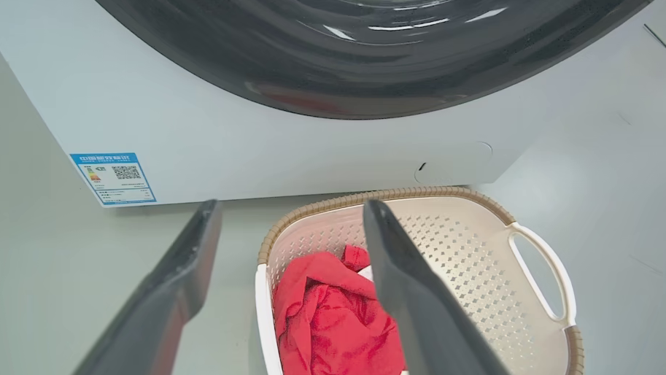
the point at (3, 222) depth value (millimeters) = 427
the point at (492, 114) depth from viewpoint (millimeters) = 446
range the point at (52, 12) to the point at (515, 318) (millimeters) = 522
which farther the point at (515, 318) or the point at (460, 65) = point at (515, 318)
the point at (52, 12) z-depth (millimeters) = 240
the point at (640, 306) range from camera (millimeters) = 592
the point at (13, 133) depth estimate (millimeters) = 506
